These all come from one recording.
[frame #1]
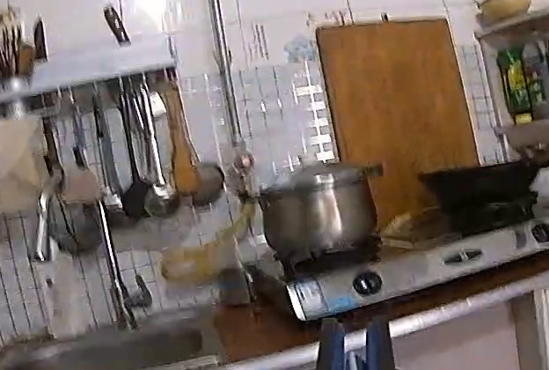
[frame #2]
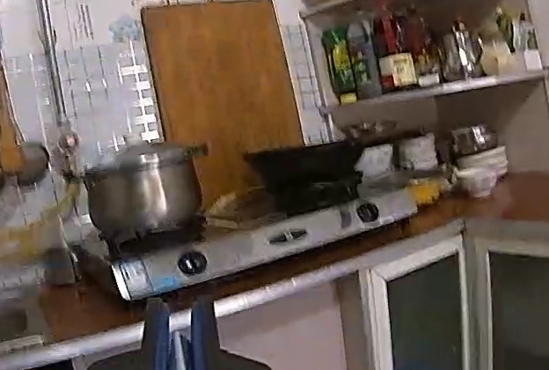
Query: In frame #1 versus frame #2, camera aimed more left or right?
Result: left
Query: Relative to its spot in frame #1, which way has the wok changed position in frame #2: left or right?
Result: left
